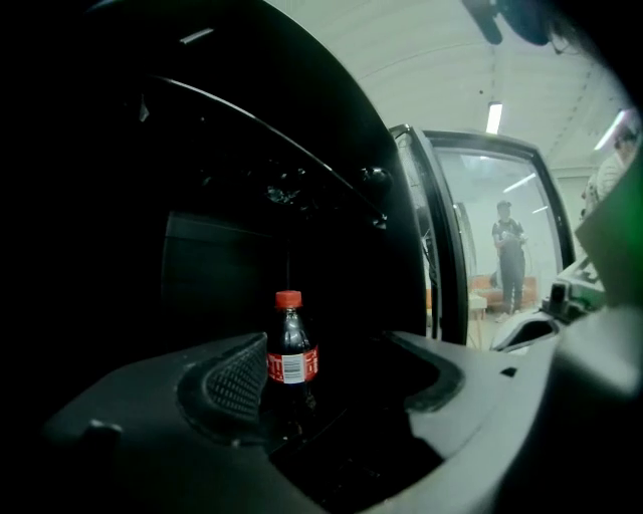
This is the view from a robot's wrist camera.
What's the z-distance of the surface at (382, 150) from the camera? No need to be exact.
Close to 9 inches.
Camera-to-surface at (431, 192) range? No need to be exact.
8 inches from the camera.
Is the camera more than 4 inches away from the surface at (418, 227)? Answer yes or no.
yes
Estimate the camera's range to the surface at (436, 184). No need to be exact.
Depth: 7 inches.
